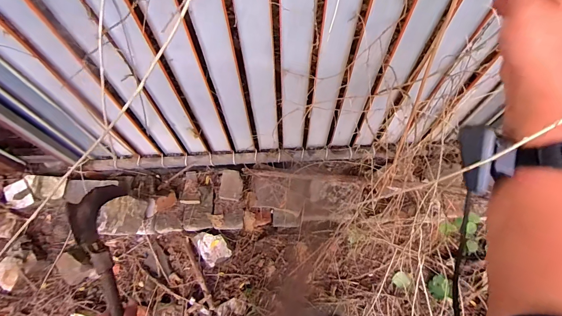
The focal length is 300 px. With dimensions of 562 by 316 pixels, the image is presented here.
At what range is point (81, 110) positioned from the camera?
1008mm

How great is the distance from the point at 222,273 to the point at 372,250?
0.655m

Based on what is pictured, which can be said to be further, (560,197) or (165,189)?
(165,189)

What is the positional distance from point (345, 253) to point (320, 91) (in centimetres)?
73.6

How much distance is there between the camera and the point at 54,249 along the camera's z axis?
1.315 meters

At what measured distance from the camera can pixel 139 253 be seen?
50.49 inches

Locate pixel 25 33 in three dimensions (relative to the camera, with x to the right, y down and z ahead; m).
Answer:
(-0.636, -0.309, 0.740)

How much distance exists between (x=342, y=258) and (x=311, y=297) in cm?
20.9

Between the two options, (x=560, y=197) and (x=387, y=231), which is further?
(x=387, y=231)

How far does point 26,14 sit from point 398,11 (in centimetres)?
88.8

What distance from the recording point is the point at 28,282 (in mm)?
1259

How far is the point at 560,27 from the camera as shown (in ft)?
0.860

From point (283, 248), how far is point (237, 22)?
3.091 ft

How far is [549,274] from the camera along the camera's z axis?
27.0 centimetres

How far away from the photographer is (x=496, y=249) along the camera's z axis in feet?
0.996

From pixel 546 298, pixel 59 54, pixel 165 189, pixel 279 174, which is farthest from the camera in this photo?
pixel 165 189

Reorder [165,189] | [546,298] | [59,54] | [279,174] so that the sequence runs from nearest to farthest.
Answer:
[546,298]
[59,54]
[279,174]
[165,189]

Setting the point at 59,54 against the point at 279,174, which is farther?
the point at 279,174

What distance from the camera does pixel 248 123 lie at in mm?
1118

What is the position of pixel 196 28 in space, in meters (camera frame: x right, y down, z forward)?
(-0.203, -0.311, 0.710)

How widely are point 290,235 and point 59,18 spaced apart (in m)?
1.060

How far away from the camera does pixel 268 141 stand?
1.238m

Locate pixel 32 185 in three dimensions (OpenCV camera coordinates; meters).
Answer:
(-1.073, 0.117, 1.281)
